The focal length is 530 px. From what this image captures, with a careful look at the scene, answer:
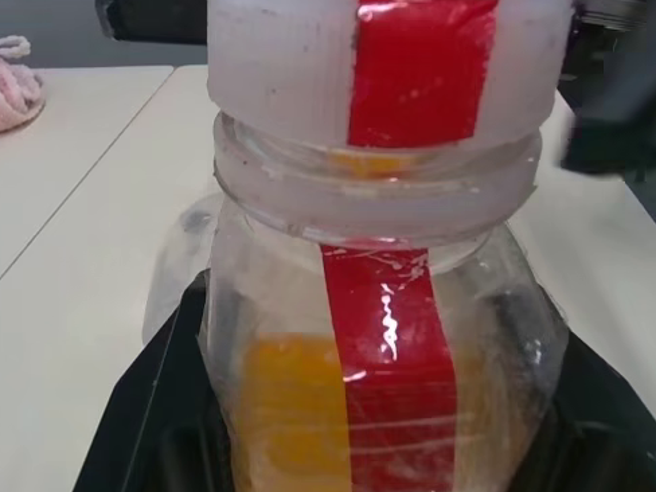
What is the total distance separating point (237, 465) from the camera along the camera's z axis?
0.212 feet

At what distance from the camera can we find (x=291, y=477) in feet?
0.205

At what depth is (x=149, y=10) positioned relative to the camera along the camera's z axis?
72mm

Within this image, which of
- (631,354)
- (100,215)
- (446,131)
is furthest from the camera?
(100,215)

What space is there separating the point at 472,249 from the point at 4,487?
0.227m

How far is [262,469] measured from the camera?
0.063 metres

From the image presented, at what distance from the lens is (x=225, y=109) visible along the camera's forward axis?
58 mm

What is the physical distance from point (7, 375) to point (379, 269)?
25.8 cm

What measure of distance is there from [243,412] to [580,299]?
265mm

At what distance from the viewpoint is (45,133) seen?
47.9 centimetres

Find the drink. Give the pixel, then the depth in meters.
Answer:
(281,428), 0.060 meters

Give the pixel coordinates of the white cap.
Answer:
(389,43)

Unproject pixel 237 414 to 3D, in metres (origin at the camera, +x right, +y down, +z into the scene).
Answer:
(-0.010, 0.019, 0.062)

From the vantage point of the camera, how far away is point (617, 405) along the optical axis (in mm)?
63

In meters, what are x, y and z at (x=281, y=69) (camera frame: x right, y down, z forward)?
(-0.005, -0.018, 0.054)

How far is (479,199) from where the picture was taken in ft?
0.194

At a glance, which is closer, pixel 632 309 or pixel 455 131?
pixel 455 131

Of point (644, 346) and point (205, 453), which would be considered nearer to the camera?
point (205, 453)
